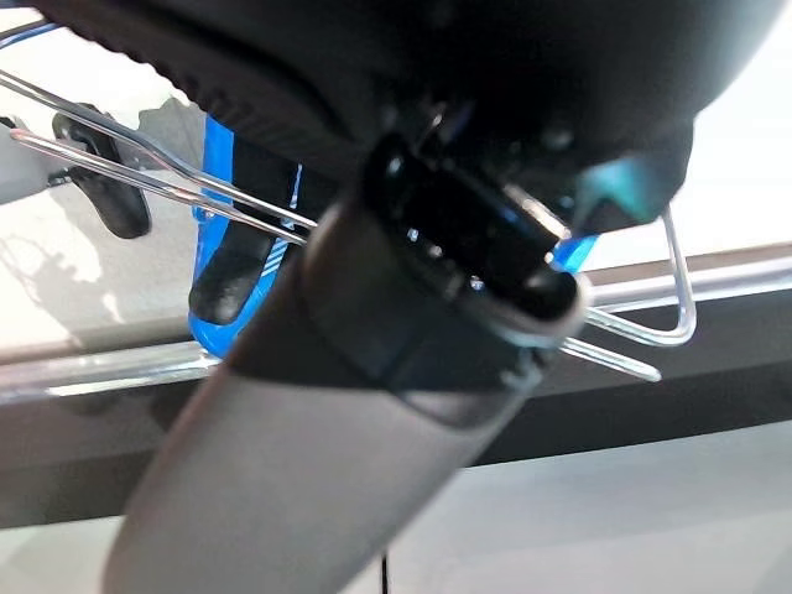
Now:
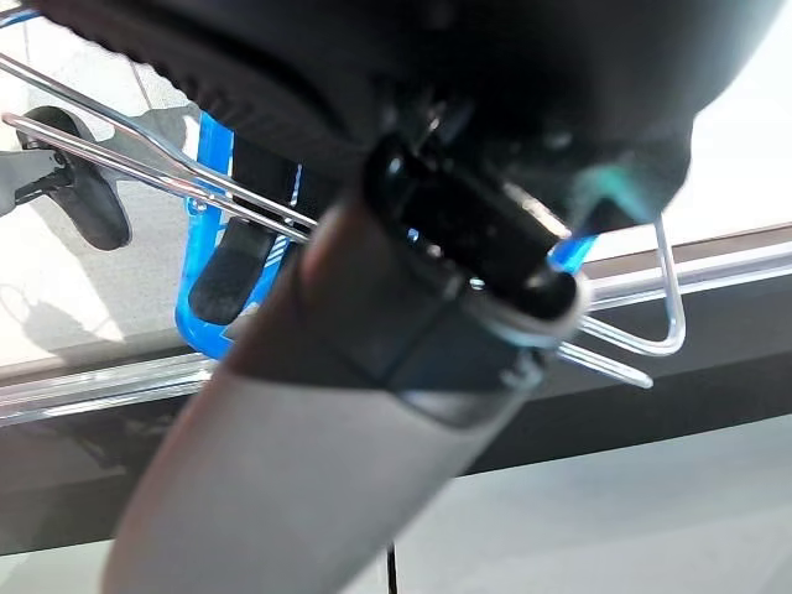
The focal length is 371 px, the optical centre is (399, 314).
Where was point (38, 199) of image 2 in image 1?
[66, 187]
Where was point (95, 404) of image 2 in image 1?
[107, 385]
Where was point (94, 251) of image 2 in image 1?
[115, 240]
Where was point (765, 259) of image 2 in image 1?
[757, 275]
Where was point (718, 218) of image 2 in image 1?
[715, 234]
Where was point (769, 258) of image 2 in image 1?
[760, 274]
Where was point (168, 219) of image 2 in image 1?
[187, 212]
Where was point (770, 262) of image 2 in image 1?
[761, 279]
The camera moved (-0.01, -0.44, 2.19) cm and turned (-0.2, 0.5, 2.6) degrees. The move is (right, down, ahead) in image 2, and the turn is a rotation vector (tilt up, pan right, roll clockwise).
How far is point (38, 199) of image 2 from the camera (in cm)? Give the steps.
Match in image 1: (66, 187)
Lens distortion: small
Corrected for the turn = (66, 187) rotated by (0.2, -0.5, -2.6) degrees = (54, 200)
Parallax in x = 54 - 38 = 16 px
Pixels from centre = 54 - 399 = -345 px
Depth = (focal length * move right - pixels from centre * move ahead) / parallax = (371 * (-0.01) - (-345) * 2.19) / 16 = (-3.71 - (-755.55)) / 16 = 751.84 / 16 = 47.0 cm
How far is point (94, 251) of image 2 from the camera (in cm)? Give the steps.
Match in image 1: (115, 240)
Lens distortion: small
Corrected for the turn = (115, 240) rotated by (0.2, -0.5, -2.6) degrees = (107, 251)
Parallax in x = 107 - 94 = 13 px
Pixels from centre = 107 - 399 = -292 px
Depth = (focal length * move right - pixels from centre * move ahead) / parallax = (371 * (-0.01) - (-292) * 2.19) / 13 = (-3.71 - (-639.48)) / 13 = 635.77 / 13 = 48.9 cm
